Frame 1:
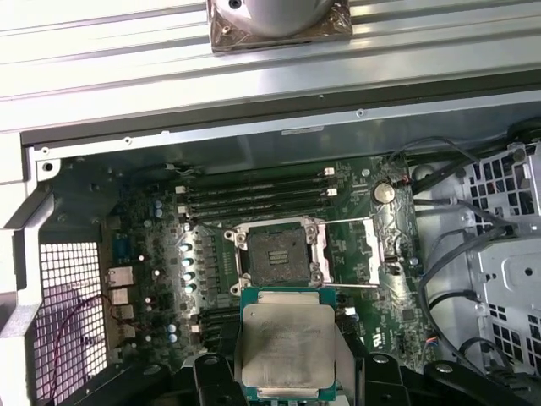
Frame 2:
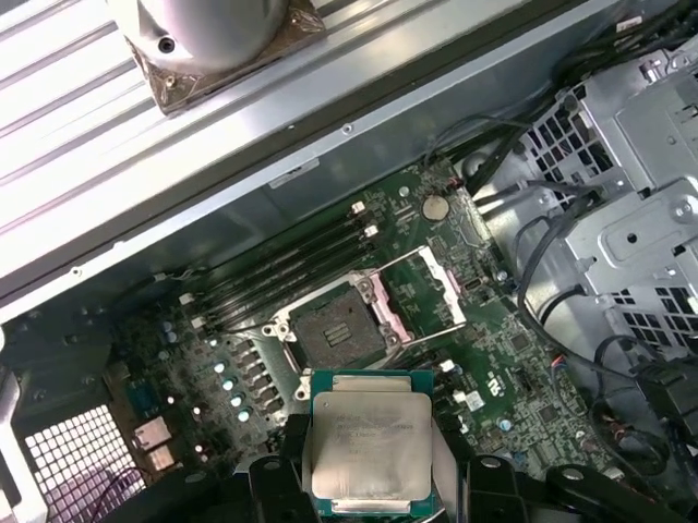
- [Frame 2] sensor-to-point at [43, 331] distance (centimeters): 23.5
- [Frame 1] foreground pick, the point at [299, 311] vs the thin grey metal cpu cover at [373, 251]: point at [299, 311]
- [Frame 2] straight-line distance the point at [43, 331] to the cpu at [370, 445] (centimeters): 19.5
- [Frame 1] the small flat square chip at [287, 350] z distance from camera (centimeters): 15.4
